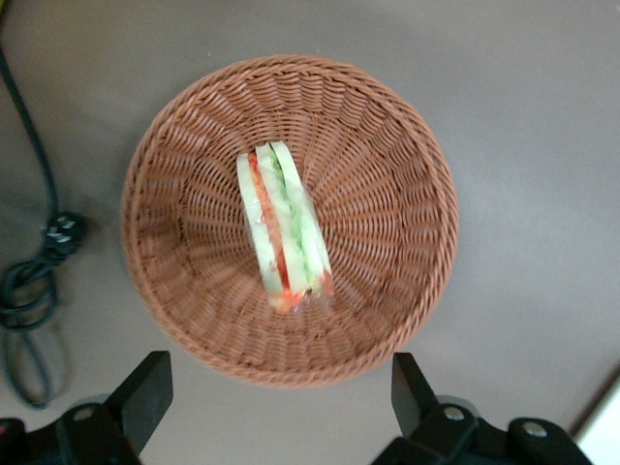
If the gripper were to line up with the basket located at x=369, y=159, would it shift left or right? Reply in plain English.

Looks like right.

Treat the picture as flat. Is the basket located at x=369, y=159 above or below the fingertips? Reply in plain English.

In the picture, the basket located at x=369, y=159 is above the fingertips.

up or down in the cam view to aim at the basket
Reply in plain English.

Shift up.

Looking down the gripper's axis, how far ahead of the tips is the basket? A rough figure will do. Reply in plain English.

8 inches.

